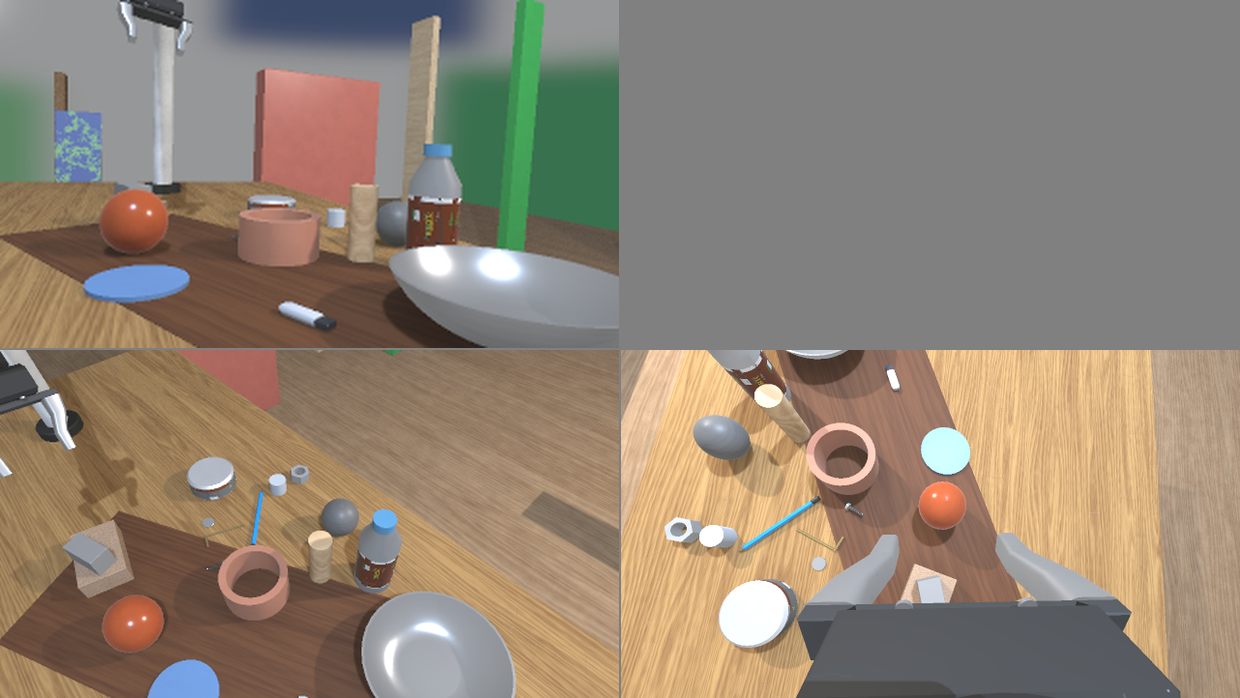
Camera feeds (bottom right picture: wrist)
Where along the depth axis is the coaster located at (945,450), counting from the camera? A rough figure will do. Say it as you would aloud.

thirty-nine centimetres

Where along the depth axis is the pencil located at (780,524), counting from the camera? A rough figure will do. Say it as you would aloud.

thirty-four centimetres

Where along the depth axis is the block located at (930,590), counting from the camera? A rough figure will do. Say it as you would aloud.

thirty centimetres

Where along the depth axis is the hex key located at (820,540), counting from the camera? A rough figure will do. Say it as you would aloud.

thirty-five centimetres

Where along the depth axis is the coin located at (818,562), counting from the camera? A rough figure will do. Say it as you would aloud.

thirty-four centimetres

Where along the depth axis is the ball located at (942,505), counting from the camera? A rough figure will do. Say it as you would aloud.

thirty-one centimetres

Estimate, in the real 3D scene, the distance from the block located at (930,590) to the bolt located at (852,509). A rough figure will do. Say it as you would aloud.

eighteen centimetres

